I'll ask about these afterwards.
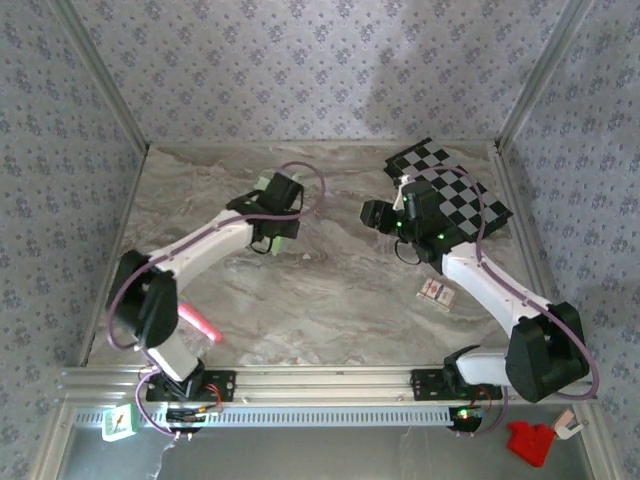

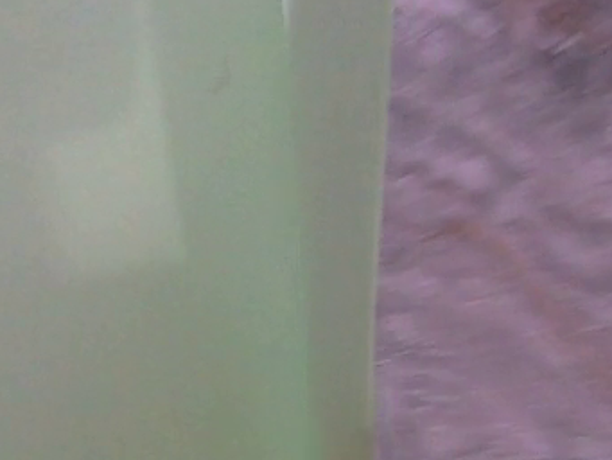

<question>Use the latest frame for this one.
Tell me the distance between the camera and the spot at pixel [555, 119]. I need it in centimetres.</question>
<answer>21.6 centimeters.</answer>
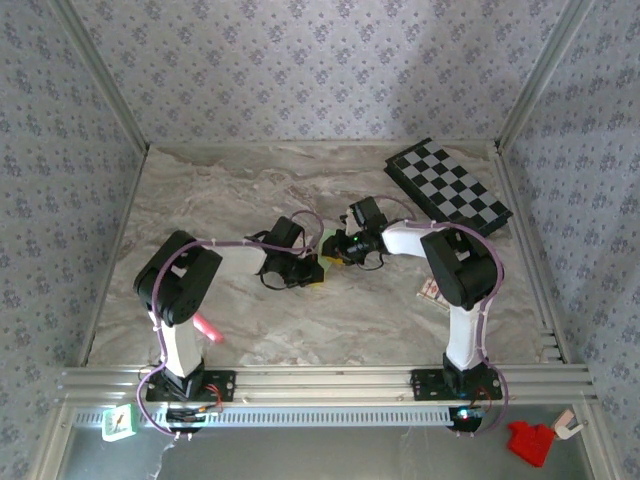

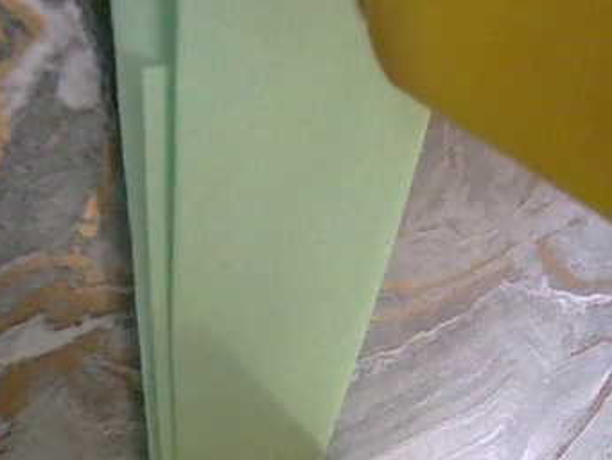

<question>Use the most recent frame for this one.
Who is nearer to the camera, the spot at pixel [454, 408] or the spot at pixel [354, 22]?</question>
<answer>The spot at pixel [354, 22].</answer>
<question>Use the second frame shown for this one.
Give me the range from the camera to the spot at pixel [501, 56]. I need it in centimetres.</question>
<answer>22.2 centimeters.</answer>
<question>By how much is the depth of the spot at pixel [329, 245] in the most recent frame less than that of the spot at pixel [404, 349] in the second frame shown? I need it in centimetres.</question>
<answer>13.6 centimeters.</answer>
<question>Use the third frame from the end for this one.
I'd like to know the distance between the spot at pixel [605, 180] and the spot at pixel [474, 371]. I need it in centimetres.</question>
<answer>7.0 centimeters.</answer>
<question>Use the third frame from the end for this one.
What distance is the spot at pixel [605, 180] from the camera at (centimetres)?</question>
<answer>21.1 centimeters.</answer>
